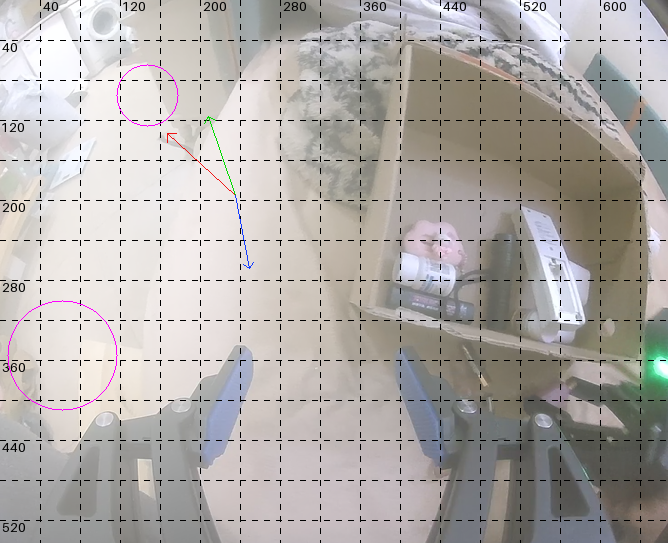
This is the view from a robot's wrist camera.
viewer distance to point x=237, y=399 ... 90 mm
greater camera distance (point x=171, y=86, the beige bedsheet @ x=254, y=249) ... point x=171, y=86
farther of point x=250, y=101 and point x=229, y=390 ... point x=250, y=101
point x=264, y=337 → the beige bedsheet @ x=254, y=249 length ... 76 mm
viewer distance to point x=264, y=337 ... 206 mm
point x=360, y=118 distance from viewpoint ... 224 mm
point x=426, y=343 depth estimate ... 214 mm
